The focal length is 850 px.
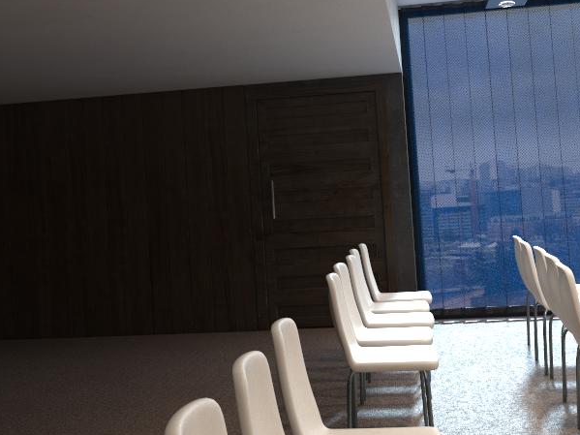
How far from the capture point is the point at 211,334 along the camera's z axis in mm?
8498

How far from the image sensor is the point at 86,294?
881 cm

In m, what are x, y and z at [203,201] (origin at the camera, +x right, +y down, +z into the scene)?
(-0.87, -0.17, 8.58)

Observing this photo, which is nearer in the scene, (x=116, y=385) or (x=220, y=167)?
(x=116, y=385)

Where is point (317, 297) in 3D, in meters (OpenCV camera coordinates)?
(0.27, 0.78, 8.48)

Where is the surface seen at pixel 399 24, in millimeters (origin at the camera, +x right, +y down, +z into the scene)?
(1120, -1971, 8548)

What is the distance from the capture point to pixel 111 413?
18.3ft

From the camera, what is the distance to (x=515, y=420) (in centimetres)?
484

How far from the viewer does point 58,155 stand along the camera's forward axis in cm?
881

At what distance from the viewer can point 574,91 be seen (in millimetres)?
8221

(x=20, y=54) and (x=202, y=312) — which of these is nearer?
(x=20, y=54)

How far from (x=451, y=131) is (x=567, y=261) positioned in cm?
168

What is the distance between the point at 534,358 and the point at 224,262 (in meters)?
3.32

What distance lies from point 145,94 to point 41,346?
2692 millimetres

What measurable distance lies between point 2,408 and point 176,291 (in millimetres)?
2923

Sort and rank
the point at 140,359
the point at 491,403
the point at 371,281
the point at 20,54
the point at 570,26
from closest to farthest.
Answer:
the point at 491,403
the point at 20,54
the point at 371,281
the point at 140,359
the point at 570,26

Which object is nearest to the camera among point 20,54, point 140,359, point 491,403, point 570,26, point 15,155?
point 491,403

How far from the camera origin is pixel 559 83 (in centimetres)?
821

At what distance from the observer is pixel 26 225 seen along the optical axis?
889 centimetres

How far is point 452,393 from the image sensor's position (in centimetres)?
554

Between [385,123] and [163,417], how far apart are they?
398 centimetres

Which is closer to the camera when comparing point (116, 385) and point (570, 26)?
point (116, 385)

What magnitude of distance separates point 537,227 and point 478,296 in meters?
0.89
